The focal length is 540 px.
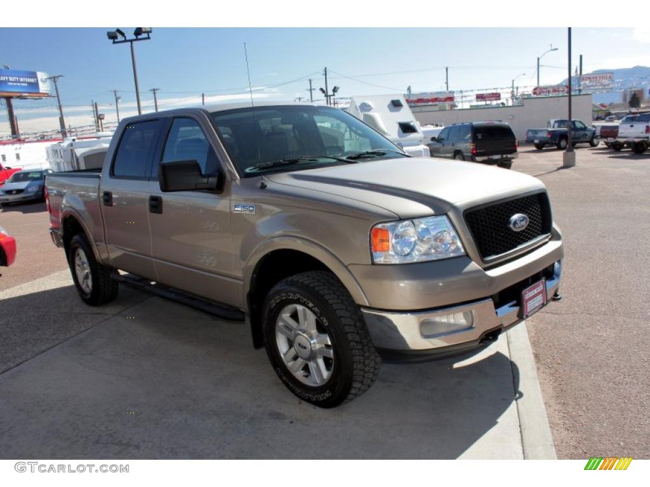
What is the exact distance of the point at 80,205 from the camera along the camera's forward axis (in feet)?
18.1

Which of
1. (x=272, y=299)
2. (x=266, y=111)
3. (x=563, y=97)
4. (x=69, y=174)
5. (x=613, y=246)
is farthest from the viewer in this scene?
(x=563, y=97)

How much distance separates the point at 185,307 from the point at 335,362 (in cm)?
173

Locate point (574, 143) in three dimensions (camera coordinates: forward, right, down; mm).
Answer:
(32656, 15184, -6077)

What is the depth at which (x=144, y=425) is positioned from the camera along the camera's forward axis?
132 inches

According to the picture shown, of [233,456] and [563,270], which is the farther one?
[563,270]

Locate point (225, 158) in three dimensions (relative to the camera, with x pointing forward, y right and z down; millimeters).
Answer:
(3787, -705, -602)

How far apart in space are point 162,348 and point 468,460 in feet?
9.11

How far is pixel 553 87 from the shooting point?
194 feet

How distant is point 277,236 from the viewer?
338 cm

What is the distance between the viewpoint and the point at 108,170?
5137mm

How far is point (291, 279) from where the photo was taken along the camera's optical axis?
3.34 metres

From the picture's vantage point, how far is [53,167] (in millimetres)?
23406

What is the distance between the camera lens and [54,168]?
23172 millimetres

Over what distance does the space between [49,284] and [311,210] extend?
513 cm

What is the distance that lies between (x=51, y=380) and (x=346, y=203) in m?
2.72

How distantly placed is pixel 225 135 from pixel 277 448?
2.18 meters

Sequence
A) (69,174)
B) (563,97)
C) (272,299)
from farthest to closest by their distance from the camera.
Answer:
(563,97)
(69,174)
(272,299)

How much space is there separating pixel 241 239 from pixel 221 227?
0.24m

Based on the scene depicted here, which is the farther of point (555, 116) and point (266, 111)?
point (555, 116)

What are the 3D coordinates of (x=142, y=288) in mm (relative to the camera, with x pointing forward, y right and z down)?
(4820, -1638, 402)

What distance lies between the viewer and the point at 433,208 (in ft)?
9.82

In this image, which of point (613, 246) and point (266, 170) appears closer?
point (266, 170)
